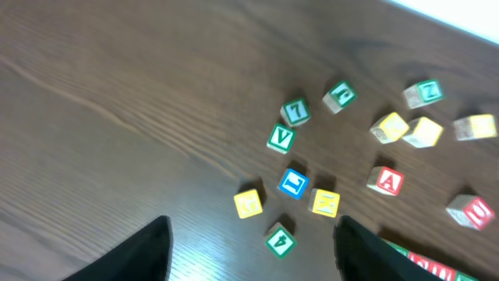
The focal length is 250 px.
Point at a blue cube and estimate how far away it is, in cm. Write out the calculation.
Pixel: (293, 183)
Endpoints: (281, 178), (304, 189)
Apparent span = √((304 - 281)² + (189 - 178)²) = 25 px
Actual span ≈ 3.2 cm
Depth = focal length × actual span / apparent span = 250 × 3.2 / 25 = 32.0 cm
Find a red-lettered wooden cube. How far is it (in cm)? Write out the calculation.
Pixel: (468, 209)
Endpoints: (459, 223), (483, 199)
Apparent span = √((483 - 459)² + (223 - 199)²) = 34 px
Actual span ≈ 4.4 cm
Depth = focal length × actual span / apparent span = 250 × 4.4 / 34 = 32.4 cm
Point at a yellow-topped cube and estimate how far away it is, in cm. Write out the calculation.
Pixel: (423, 133)
Endpoints: (415, 146), (430, 119)
Apparent span = √((430 - 415)² + (146 - 119)²) = 31 px
Actual span ≈ 4.0 cm
Depth = focal length × actual span / apparent span = 250 × 4.0 / 31 = 32.3 cm
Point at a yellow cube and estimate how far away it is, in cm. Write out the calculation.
Pixel: (246, 199)
Endpoints: (244, 192), (251, 215)
Apparent span = √((251 - 244)² + (215 - 192)²) = 24 px
Actual span ≈ 3.0 cm
Depth = focal length × actual span / apparent span = 250 × 3.0 / 24 = 31.2 cm
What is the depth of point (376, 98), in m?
0.372
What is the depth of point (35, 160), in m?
0.364
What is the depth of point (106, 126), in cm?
37.0
